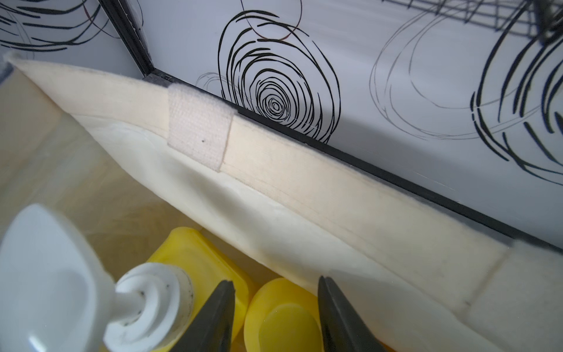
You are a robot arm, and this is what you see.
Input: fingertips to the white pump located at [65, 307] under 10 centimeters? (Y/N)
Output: Y.
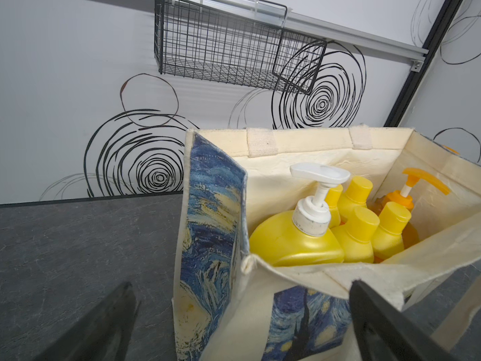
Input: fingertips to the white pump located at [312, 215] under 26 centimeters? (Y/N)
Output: Y.
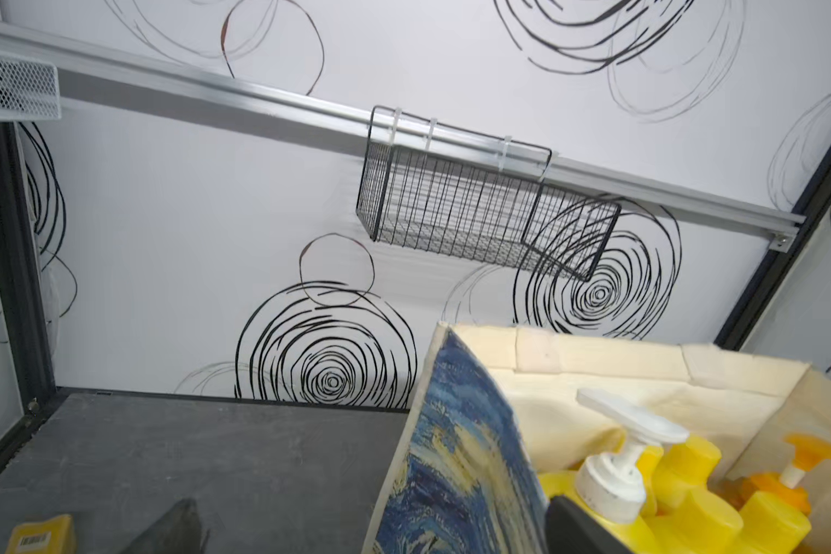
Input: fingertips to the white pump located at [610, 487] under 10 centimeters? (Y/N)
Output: N.
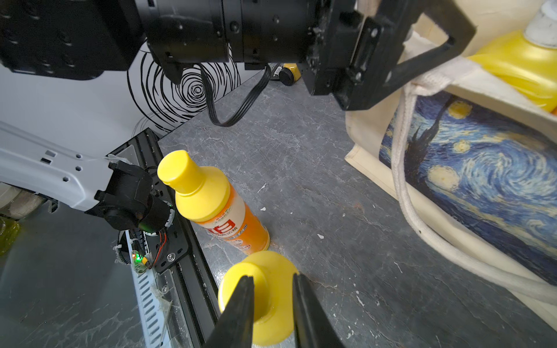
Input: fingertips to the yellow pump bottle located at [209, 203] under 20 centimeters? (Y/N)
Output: Y.
